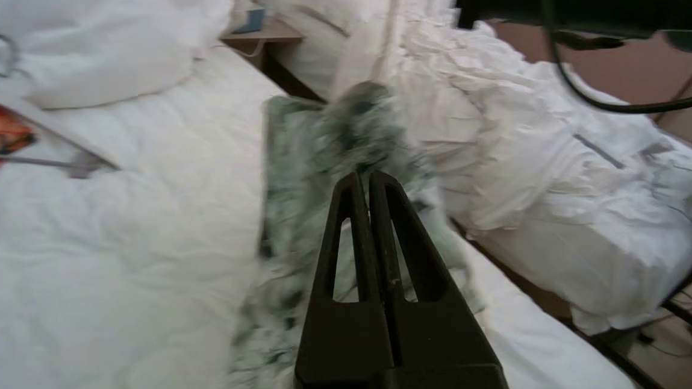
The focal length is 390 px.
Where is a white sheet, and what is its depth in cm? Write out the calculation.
Location: (308, 57)
Edge pixels: (290, 72), (320, 20)
Apparent span = sqrt((320 - 290)**2 + (72 - 20)**2) = 60 px
Real span ~ 26.0 cm
Depth = focal length * real span / apparent span = 390 * 26.0 / 60 = 169.0 cm
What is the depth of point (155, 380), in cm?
44.4
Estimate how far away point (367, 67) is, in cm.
138.2
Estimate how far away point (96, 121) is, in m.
0.781
